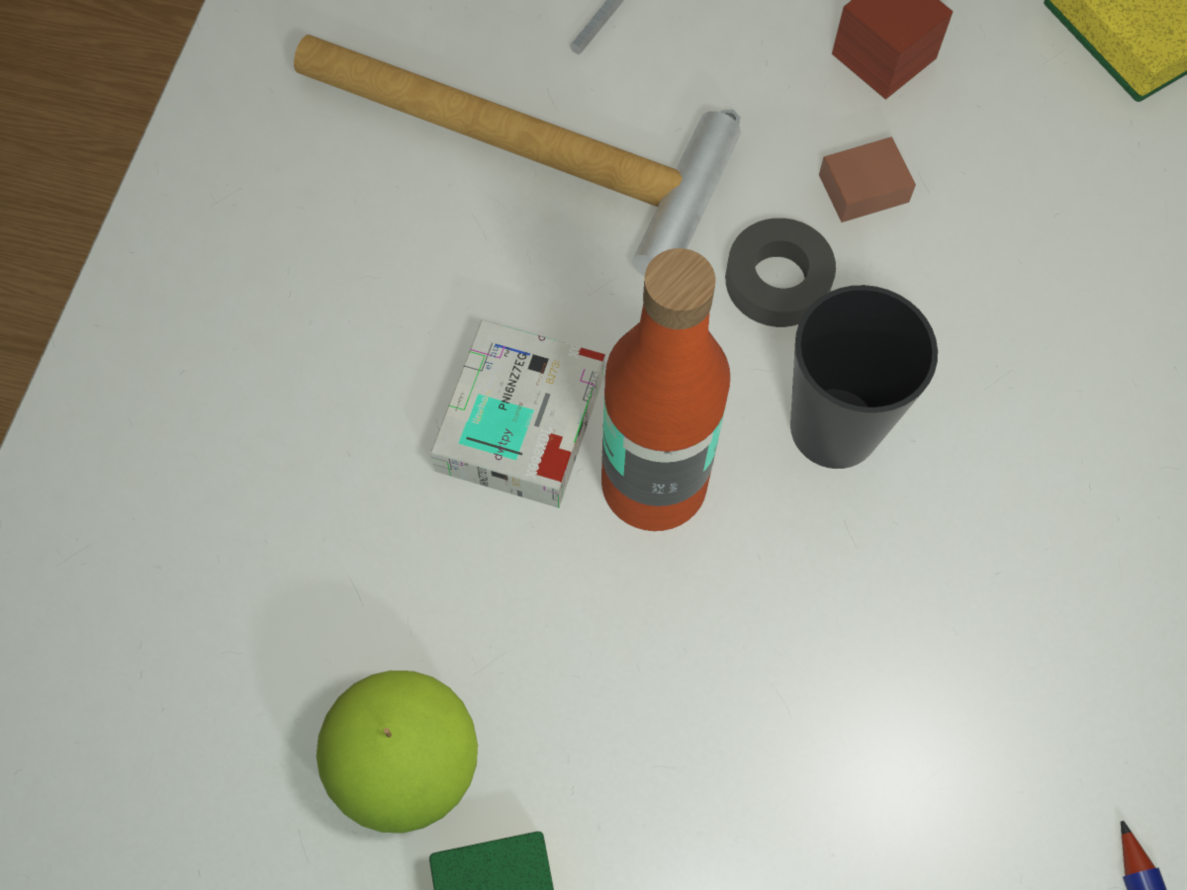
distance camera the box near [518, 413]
about 32.2 inches
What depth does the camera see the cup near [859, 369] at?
about 32.7 inches
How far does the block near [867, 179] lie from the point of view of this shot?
about 35.0 inches
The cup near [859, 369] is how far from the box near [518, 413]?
about 7.6 inches
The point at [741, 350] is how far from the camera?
about 34.2 inches
